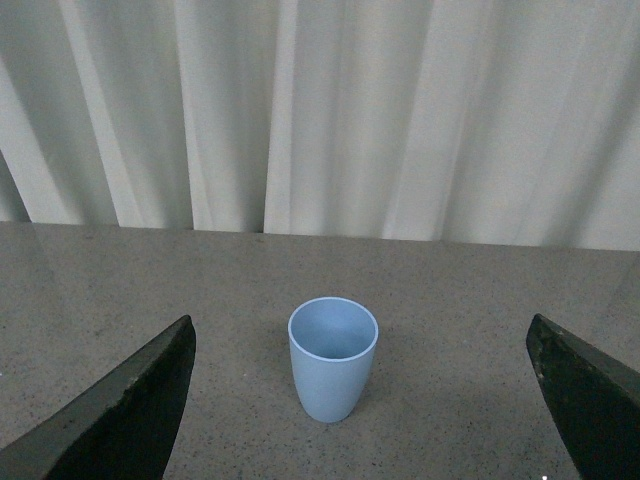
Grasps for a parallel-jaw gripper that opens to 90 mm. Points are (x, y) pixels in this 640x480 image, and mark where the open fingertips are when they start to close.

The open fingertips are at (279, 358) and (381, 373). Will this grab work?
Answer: Yes

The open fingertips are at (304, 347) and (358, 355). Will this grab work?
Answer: No

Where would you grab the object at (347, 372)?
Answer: [[282, 346], [382, 353]]

